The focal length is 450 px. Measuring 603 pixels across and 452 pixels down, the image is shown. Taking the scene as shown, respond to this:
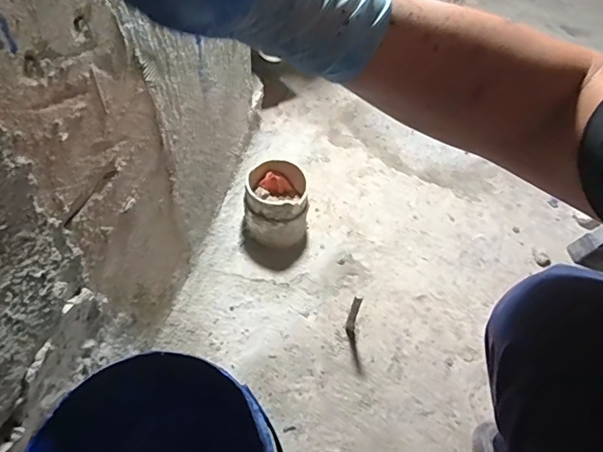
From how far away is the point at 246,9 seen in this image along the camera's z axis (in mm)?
201

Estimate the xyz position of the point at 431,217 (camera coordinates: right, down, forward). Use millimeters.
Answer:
(260, -19, 937)

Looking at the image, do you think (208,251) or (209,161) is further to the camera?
(208,251)

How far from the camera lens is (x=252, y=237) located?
2.733 ft

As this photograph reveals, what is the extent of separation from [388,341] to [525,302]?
0.401 meters

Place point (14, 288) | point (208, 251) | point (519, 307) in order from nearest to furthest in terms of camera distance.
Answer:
point (14, 288), point (519, 307), point (208, 251)

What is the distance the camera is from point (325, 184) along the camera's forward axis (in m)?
0.946

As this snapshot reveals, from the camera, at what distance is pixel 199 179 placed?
2.245 feet

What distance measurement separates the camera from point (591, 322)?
35.6 cm

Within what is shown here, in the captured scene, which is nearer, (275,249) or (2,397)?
(2,397)

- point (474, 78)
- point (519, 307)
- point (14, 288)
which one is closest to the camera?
point (474, 78)

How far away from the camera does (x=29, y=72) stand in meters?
0.299

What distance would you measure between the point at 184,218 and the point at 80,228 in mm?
250

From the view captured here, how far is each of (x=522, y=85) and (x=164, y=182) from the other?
0.420 meters

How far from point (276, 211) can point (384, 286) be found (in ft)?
0.788

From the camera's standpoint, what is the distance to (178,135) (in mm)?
565

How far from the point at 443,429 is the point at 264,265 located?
37.2 centimetres

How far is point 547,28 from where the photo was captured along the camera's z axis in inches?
59.22

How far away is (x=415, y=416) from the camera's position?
0.688 m

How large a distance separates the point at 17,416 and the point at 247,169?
0.637 metres

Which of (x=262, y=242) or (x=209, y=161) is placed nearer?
(x=209, y=161)

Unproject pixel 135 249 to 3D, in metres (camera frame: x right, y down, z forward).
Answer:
(-0.197, 0.027, 0.527)

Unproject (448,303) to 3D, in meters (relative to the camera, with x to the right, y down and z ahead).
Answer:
(0.253, 0.133, 0.812)
